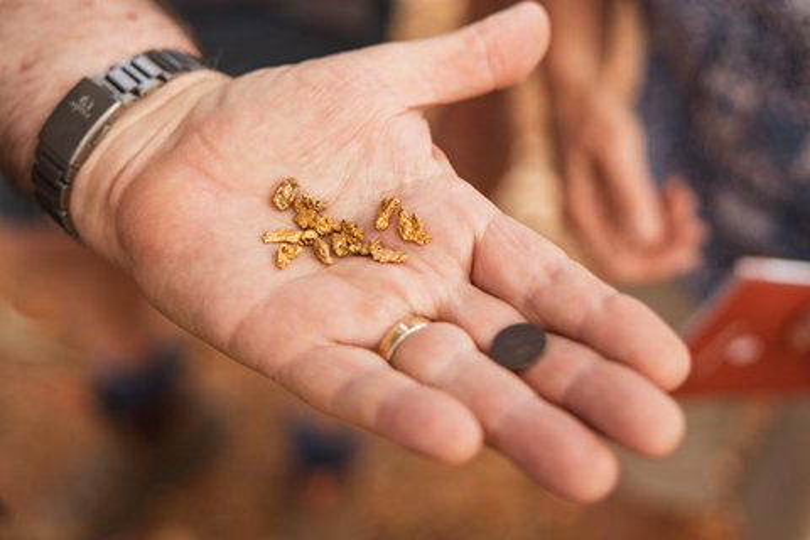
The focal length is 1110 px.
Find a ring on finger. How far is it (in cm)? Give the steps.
Pixel: (400, 334)
Endpoints: (380, 353), (426, 318)
Apparent size = √((426 - 380)² + (353 - 318)²) = 58 px
True size ≈ 1.6 cm
Depth = focal length × true size / apparent size = 1110 × 1.6 / 58 = 30.6 cm
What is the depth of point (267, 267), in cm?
33.6
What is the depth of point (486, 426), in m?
0.29
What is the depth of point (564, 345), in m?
0.30
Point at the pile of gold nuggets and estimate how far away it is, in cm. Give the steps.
Pixel: (336, 230)
Endpoints: (267, 232), (431, 238)
Apparent size = √((431 - 267)² + (238 - 232)²) = 164 px
True size ≈ 5.2 cm
Depth = focal length × true size / apparent size = 1110 × 5.2 / 164 = 35.2 cm
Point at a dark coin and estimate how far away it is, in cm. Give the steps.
Pixel: (518, 346)
Endpoints: (490, 355), (544, 334)
Apparent size = √((544 - 490)² + (355 - 334)²) = 58 px
True size ≈ 1.6 cm
Depth = focal length × true size / apparent size = 1110 × 1.6 / 58 = 30.6 cm
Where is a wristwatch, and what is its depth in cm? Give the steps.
Pixel: (95, 122)
Endpoints: (34, 196), (157, 51)
Apparent size = √((157 - 34)² + (196 - 51)²) = 190 px
True size ≈ 6.6 cm
Depth = focal length × true size / apparent size = 1110 × 6.6 / 190 = 38.6 cm
